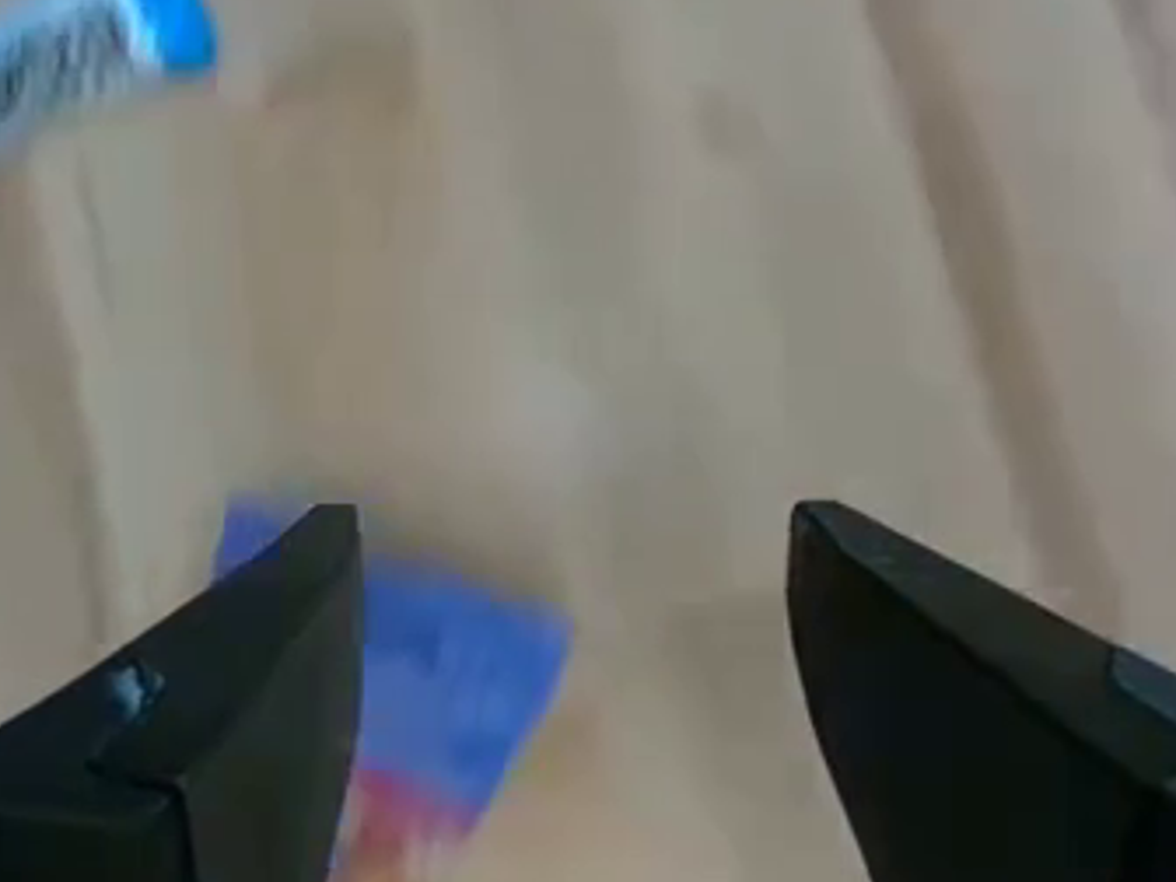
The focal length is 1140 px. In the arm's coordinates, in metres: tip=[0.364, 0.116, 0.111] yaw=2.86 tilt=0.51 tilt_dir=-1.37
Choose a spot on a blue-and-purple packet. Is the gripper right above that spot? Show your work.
Blue-and-purple packet: pixel (418, 712)
Going straight down, the gripper lands at: (703, 520)
Error right in the image: about -0.053 m
Error up in the image: about -0.037 m
Image right, in the arm's axes = (cos(yaw), sin(yaw)) = (cos(2.86), sin(2.86)) = (-0.961, 0.278)
Image up, in the arm's axes = (-sin(yaw), cos(yaw)) = (-0.278, -0.961)
Move = error right * image right + error up * image up = -0.053 * (-0.961, 0.278) + (-0.037) * (-0.278, -0.961) = (0.061, 0.021) m
New position = tip + move = (0.364, 0.116) + (0.061, 0.021) = (0.425, 0.137) m
Length of the move = sqrt(0.061^2 + 0.021^2) = 0.065 m
Lined up (within 0.02 m)? 0.065 >= 0.02, so no
